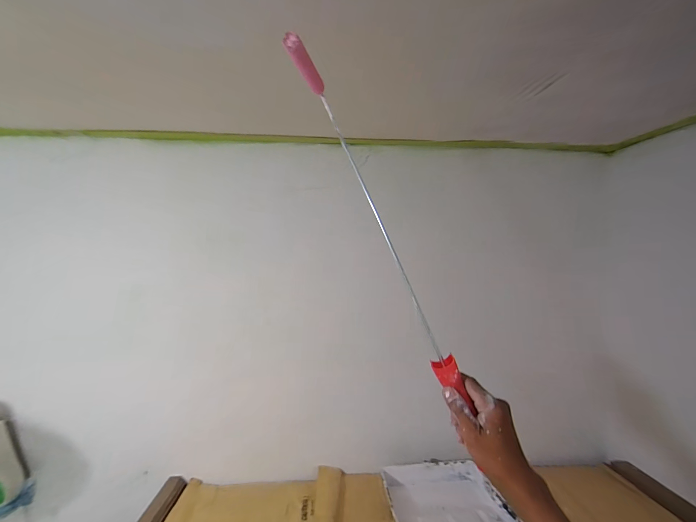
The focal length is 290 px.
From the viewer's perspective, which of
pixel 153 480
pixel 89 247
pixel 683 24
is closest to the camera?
pixel 683 24

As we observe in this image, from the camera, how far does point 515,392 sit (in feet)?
4.30

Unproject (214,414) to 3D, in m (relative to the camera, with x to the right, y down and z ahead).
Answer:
(-0.469, 0.539, 1.030)

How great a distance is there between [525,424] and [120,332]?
5.422 ft

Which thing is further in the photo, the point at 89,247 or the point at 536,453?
the point at 536,453

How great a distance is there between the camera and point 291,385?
3.502 feet

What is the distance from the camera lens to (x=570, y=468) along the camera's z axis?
3.543ft

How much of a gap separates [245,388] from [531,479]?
0.96m

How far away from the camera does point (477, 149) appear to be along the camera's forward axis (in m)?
0.91

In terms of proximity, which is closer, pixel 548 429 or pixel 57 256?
pixel 57 256

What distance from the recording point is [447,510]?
829 millimetres

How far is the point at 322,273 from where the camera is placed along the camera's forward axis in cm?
112.6

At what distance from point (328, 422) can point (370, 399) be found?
6.56 inches

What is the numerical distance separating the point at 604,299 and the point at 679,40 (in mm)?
699

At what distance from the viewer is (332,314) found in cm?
112.2

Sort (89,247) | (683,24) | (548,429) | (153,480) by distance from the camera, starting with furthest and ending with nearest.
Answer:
1. (548,429)
2. (89,247)
3. (153,480)
4. (683,24)

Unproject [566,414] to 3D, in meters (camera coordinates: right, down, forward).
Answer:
(0.833, 0.585, 1.118)

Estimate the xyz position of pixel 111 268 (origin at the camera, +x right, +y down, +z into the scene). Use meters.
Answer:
(-0.859, 0.027, 1.061)

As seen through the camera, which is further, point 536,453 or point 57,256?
point 536,453

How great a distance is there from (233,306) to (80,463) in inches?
26.36

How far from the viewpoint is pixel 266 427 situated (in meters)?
1.03

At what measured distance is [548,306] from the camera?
1.16 meters

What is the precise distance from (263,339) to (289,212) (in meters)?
0.49
